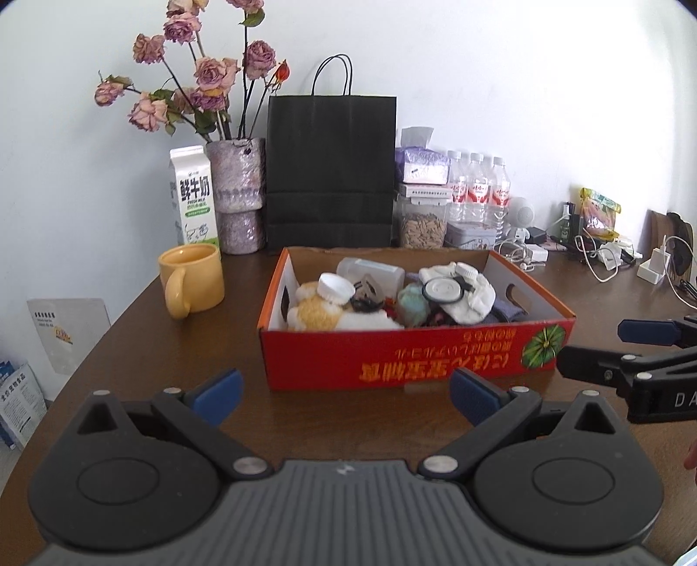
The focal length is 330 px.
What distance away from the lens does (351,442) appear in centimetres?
24.6

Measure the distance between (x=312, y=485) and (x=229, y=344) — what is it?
341 millimetres

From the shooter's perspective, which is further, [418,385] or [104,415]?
[418,385]

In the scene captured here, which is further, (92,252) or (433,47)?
(92,252)

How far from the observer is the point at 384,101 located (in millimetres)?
545

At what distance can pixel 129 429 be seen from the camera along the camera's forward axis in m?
0.064

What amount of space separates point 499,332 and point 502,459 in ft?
0.822

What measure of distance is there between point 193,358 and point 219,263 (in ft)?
0.522

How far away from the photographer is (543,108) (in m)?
0.656

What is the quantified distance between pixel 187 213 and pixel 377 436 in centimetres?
50.9

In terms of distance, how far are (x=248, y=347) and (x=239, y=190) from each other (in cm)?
35.9

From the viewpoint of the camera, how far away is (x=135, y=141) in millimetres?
614

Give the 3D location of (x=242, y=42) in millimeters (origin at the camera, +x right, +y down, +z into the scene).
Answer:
(-235, -560, 547)

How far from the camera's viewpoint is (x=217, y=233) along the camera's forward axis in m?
0.653

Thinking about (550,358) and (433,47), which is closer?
(550,358)

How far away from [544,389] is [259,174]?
0.599m

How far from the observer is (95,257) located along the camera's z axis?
72.2 cm

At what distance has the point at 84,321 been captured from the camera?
0.793 m

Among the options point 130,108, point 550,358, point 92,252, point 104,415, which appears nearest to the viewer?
point 104,415

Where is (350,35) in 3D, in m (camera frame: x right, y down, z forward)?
(0.010, -0.575, 0.566)

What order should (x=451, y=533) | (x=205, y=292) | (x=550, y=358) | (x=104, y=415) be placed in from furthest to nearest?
(x=205, y=292), (x=550, y=358), (x=104, y=415), (x=451, y=533)

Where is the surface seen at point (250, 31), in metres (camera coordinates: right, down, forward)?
(-0.217, -0.586, 0.538)

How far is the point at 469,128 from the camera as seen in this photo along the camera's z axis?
67.9 cm
